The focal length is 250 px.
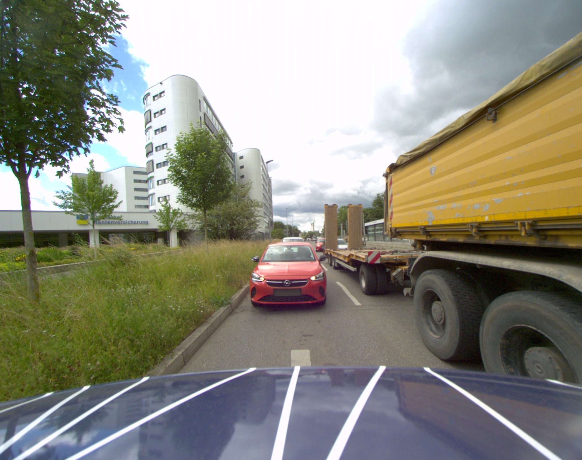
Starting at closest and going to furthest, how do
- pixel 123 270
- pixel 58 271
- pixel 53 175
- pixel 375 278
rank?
1. pixel 53 175
2. pixel 375 278
3. pixel 123 270
4. pixel 58 271

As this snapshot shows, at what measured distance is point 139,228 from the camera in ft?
122

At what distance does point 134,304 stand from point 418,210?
535 centimetres

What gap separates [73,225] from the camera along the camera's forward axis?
1325 inches

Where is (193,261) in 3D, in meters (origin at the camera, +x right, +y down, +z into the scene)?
(-3.01, 0.97, 7.84)

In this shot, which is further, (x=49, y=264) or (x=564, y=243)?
(x=49, y=264)

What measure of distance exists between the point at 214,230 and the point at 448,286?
19.6 m

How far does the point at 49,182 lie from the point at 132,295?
2812 millimetres

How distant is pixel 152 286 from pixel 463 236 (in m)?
6.92

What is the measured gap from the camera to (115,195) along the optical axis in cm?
1830

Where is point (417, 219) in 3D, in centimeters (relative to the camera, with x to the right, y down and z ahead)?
(160, -13, 314)

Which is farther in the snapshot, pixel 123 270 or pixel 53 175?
pixel 123 270

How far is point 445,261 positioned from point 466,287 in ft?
2.87

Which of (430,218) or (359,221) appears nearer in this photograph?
(430,218)

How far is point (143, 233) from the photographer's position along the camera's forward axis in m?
44.0

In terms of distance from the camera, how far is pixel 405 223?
11.5 ft

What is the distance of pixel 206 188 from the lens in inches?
452

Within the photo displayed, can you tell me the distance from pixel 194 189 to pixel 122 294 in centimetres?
752

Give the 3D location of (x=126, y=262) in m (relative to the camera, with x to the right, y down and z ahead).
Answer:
(-4.95, 0.99, 7.73)

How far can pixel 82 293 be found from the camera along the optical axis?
5807 millimetres

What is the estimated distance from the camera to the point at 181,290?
6.48 metres

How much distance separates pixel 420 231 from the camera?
3.11 meters

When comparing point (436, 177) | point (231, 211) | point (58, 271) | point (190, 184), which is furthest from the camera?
point (231, 211)
